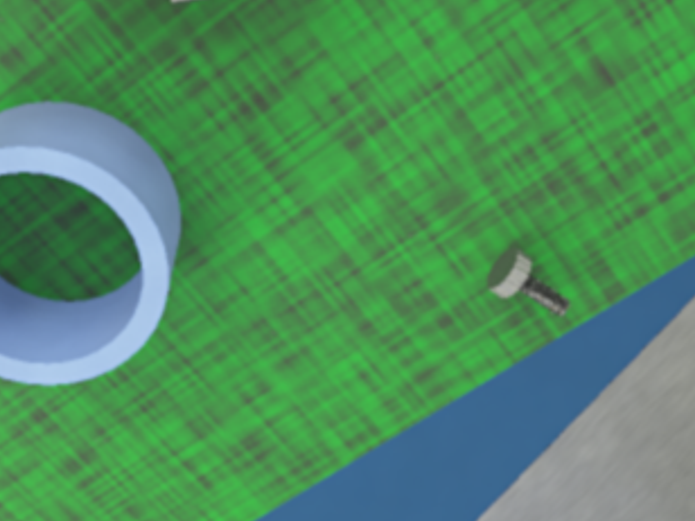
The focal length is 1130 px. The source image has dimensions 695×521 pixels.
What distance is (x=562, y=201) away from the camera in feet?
1.448

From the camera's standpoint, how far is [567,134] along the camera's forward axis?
429 mm

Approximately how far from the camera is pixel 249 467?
1.611 ft

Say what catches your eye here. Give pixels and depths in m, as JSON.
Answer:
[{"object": "bolt", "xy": [520, 278], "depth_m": 0.435}]

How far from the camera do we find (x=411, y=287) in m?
0.455

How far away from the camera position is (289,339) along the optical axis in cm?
46.3

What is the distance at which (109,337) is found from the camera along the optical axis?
41.1 cm

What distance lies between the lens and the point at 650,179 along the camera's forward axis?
43.9 cm
